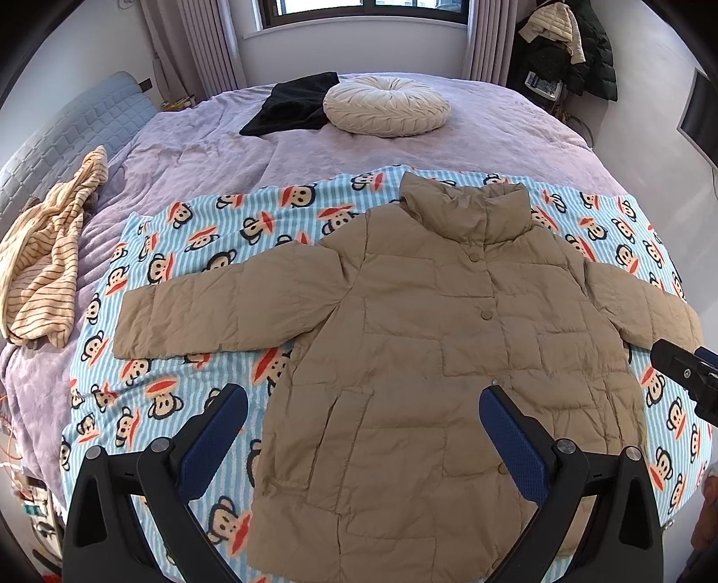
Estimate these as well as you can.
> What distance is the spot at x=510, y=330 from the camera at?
Estimated at 0.343m.
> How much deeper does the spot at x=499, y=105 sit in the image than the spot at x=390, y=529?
Roughly 0.571m.
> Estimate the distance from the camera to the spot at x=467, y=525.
Maybe 0.211m.
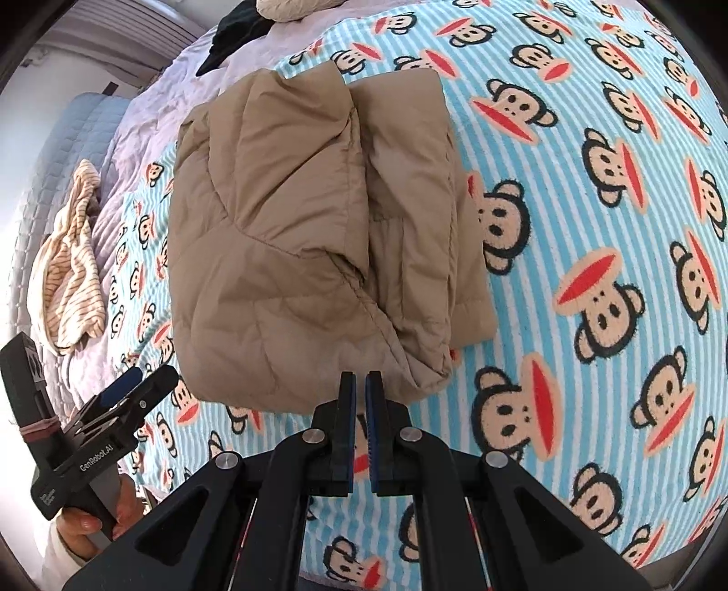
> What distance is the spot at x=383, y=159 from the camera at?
Estimated at 0.153m.
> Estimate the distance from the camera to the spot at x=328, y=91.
Maybe 0.146m.
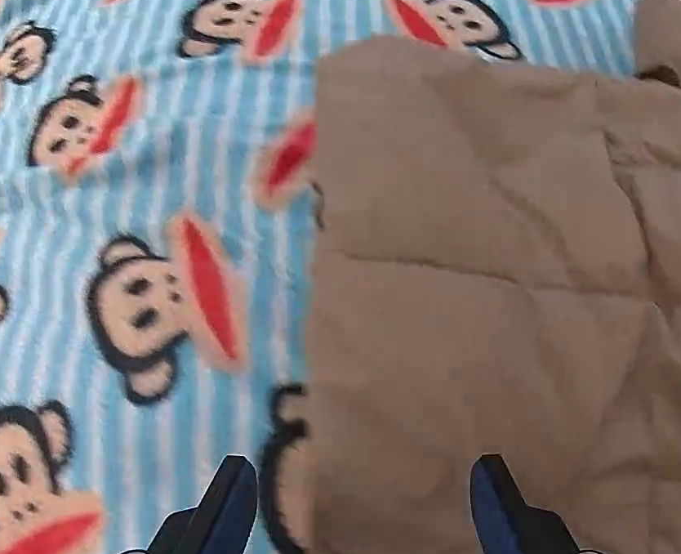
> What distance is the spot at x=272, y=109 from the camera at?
Estimated at 0.240m.
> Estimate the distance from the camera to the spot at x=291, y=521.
Maybe 0.169m.
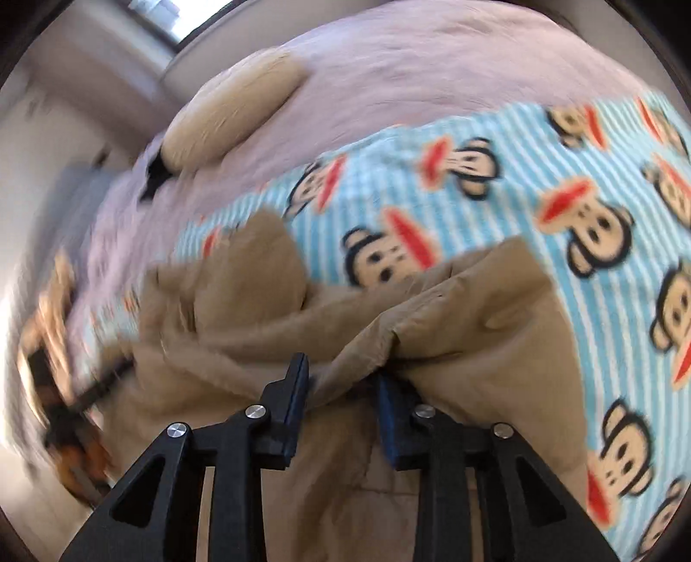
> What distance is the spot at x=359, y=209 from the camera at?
Estimated at 0.222m.
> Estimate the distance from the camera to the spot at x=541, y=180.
Maybe 0.146m.
